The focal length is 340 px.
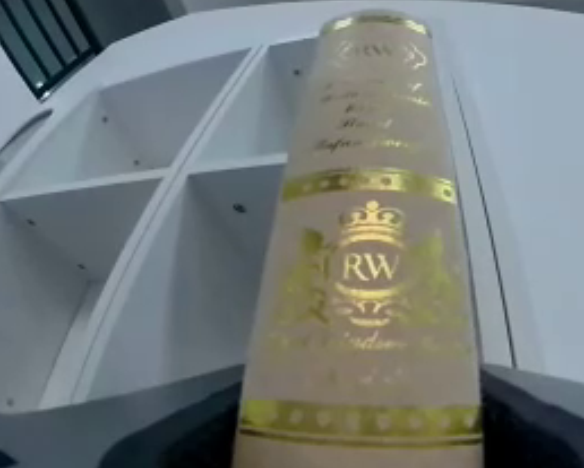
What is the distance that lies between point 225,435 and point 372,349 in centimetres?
4.6

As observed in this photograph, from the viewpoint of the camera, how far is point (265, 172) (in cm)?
32.5

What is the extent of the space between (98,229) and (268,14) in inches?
62.73

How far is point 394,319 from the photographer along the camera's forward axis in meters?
0.073

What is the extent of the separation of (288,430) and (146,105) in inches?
29.60

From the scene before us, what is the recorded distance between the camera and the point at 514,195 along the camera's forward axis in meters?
0.459

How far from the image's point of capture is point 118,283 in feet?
0.942

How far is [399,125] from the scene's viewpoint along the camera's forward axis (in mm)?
94

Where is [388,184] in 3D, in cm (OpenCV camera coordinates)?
(2.5, -1.3, 8.6)

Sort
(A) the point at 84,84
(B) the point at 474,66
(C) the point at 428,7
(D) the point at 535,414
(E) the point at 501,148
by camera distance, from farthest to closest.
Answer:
(A) the point at 84,84, (C) the point at 428,7, (B) the point at 474,66, (E) the point at 501,148, (D) the point at 535,414

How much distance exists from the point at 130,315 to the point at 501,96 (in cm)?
77.5

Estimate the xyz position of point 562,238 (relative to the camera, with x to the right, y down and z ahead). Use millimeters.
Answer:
(380, 15, 390)

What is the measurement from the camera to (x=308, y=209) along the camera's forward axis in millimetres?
88

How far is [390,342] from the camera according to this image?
72 mm

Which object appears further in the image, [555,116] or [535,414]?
[555,116]

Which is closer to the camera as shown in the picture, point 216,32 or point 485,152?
point 485,152

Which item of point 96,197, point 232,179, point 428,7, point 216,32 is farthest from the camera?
point 216,32

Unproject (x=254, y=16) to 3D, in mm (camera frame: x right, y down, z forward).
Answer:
(-246, -1150, 1651)

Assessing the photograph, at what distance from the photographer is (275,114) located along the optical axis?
1.782 feet

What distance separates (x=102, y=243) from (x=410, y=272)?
0.553 m

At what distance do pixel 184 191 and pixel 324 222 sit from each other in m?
0.289

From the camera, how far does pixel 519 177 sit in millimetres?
477

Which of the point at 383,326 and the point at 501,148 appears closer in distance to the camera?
the point at 383,326
